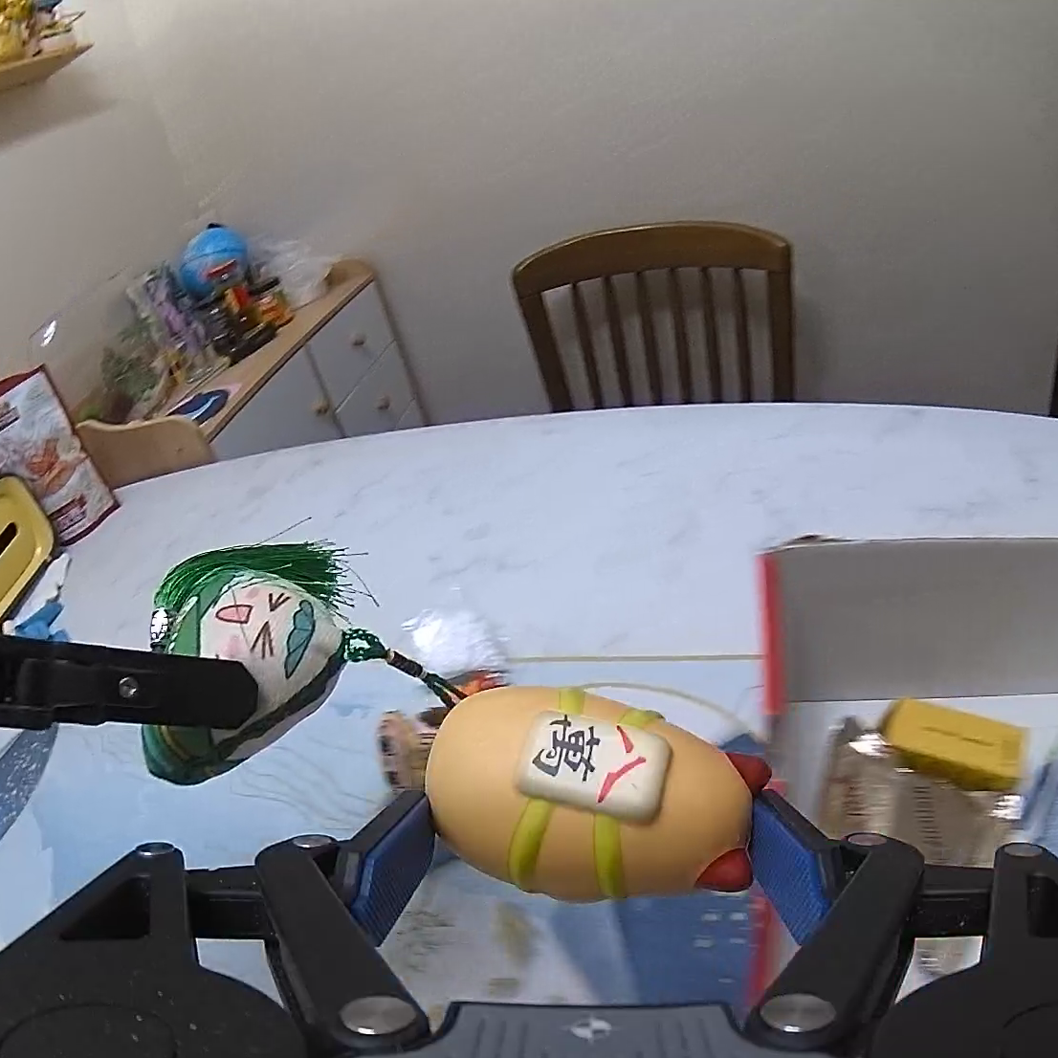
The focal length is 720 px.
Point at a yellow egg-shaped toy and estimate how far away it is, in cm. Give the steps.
Location: (592, 795)
Opposite edges: (426, 769), (748, 826)
Size in pixels = √((748 - 426)² + (826 - 769)²) = 327 px
True size ≈ 6.4 cm
Distance = focal length × true size / size in pixels = 720 × 6.4 / 327 = 14.1 cm
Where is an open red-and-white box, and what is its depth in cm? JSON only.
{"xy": [1008, 608], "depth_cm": 31.2}
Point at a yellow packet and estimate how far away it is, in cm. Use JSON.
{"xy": [960, 742], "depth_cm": 30.7}
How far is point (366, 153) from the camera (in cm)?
101.7
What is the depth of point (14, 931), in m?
0.357
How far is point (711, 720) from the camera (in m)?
0.390
